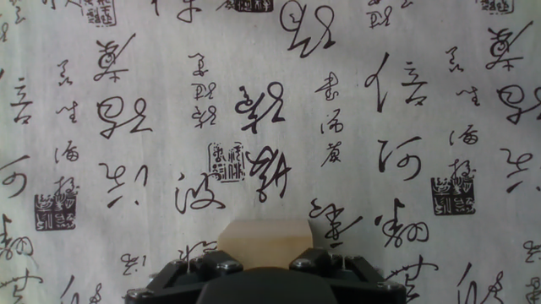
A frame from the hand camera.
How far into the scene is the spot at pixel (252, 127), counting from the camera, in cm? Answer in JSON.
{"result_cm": 29.9}

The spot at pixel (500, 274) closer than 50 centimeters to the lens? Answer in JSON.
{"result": true}

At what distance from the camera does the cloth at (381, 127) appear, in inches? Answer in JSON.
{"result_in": 11.5}

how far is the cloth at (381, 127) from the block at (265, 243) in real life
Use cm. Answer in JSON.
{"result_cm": 14.2}

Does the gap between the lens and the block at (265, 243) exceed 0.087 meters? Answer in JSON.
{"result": true}

